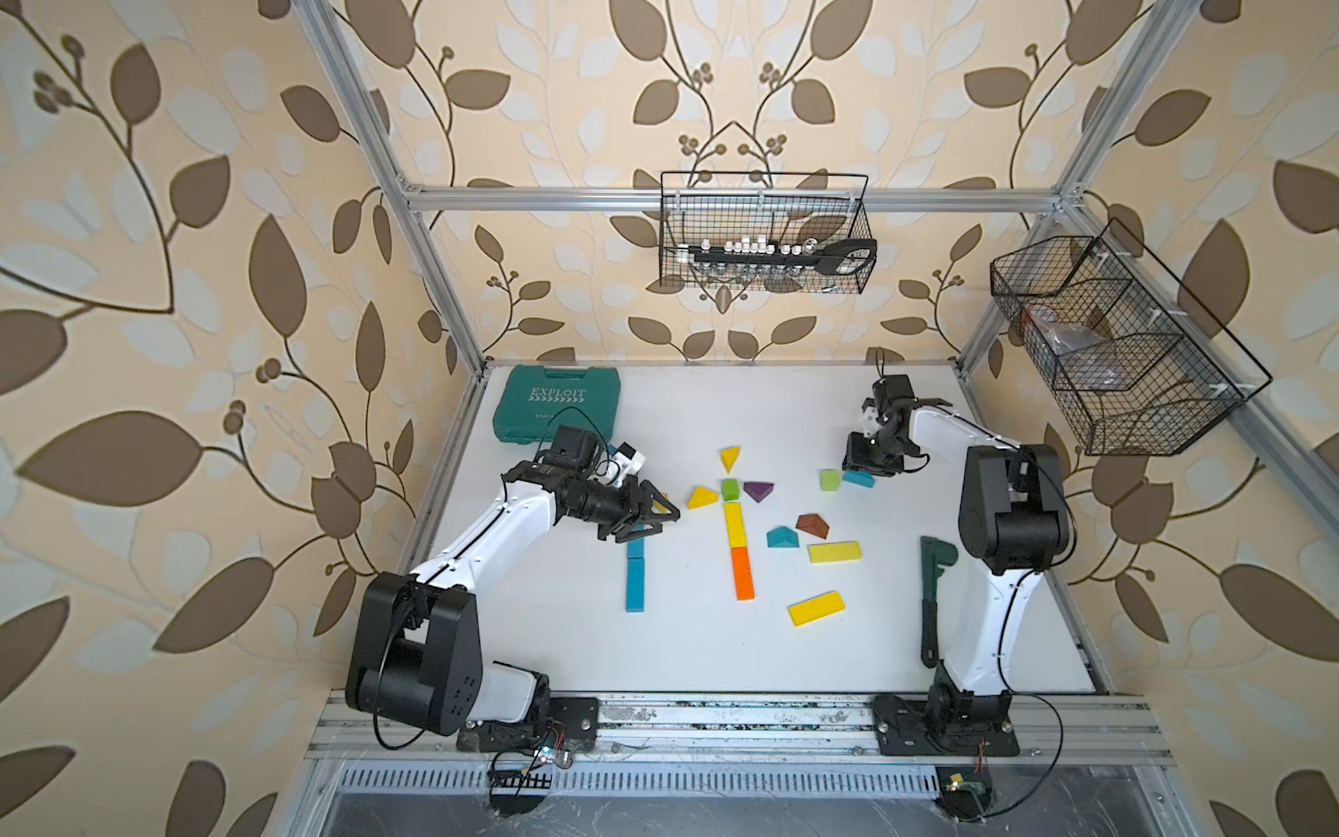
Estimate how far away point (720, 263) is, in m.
0.890
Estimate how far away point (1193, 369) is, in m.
0.666
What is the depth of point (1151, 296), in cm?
72.9
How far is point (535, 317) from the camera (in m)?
1.164
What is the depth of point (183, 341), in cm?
56.1
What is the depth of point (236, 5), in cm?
65.5
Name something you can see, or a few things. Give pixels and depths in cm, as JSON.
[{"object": "teal long block", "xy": [634, 563], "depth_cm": 91.2}, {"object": "green cube", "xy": [731, 487], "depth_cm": 100.6}, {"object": "long yellow block diagonal", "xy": [734, 511], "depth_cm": 98.6}, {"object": "dark purple triangle block", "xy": [759, 490], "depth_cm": 98.6}, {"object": "teal house-shaped block", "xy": [782, 538], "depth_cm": 92.3}, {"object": "orange rectangular block", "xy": [742, 566], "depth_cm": 90.8}]
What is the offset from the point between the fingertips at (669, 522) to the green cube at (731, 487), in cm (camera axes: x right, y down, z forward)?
11.3, -2.7, 19.7
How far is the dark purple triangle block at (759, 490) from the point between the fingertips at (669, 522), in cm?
24.3
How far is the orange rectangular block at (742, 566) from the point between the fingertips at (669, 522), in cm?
18.7
